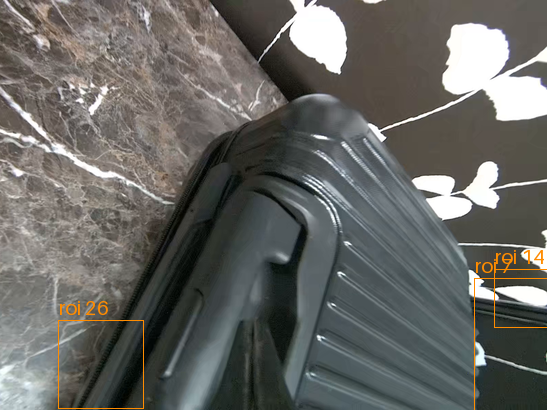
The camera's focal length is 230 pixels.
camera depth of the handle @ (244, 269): 5.0 in
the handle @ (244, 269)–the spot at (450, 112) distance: 17.0 in
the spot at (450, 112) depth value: 15.5 in
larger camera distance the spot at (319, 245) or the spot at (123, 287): the spot at (123, 287)
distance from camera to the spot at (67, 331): 8.4 in
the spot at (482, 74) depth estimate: 13.4 in
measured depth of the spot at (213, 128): 13.6 in
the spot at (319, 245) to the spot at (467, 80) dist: 14.4 in
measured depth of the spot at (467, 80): 13.8 in
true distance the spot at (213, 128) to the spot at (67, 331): 11.4 in
